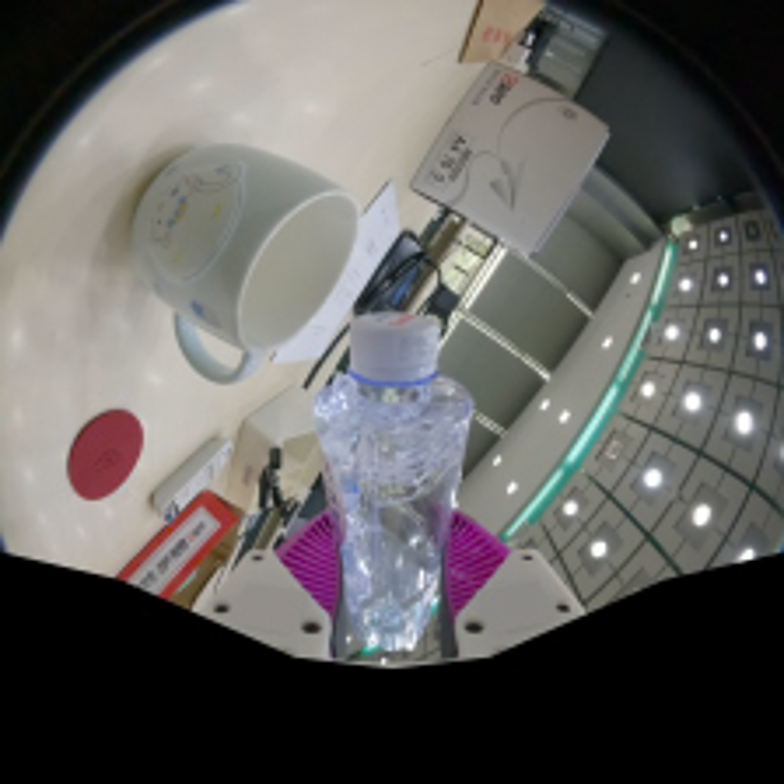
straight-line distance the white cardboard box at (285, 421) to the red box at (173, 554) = 0.271 m
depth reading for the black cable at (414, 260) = 0.620 m
